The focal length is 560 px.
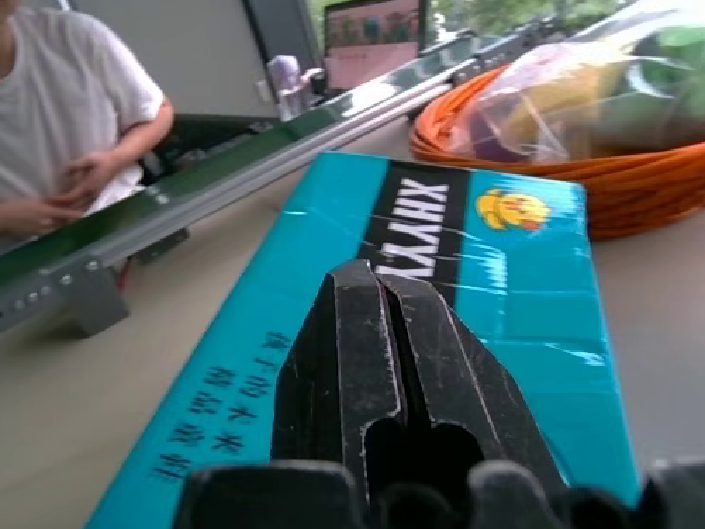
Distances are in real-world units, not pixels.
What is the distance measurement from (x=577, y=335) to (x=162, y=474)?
11.0 cm

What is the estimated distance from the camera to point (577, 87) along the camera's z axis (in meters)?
0.355

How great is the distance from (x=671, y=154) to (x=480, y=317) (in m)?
0.194

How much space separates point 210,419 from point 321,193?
0.088 meters

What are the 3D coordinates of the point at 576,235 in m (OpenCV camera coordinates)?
(0.074, -0.010, 0.186)

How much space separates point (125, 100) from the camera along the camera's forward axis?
0.963 m

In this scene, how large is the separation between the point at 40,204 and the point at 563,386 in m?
0.966

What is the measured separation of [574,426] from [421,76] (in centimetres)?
51.6

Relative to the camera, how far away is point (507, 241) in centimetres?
18.6

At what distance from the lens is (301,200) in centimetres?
19.1

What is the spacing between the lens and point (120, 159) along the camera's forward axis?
0.948 m

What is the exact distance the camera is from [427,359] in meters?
0.069

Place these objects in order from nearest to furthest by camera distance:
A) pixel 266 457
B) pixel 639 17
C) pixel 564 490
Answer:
pixel 564 490 → pixel 266 457 → pixel 639 17

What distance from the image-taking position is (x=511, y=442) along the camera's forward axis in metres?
0.061

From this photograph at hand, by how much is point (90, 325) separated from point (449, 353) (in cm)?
44.2

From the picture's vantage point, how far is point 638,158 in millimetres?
288

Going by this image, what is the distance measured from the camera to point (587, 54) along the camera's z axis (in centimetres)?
36.8

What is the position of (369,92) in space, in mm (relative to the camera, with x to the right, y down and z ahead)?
(17, -181, 584)

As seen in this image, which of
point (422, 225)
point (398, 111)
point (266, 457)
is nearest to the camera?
point (266, 457)

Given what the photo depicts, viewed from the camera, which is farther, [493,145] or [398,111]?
[398,111]

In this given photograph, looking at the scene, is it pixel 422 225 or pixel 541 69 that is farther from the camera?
pixel 541 69

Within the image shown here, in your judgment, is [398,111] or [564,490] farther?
[398,111]

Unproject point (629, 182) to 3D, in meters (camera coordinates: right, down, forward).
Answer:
(0.143, -0.042, 0.291)
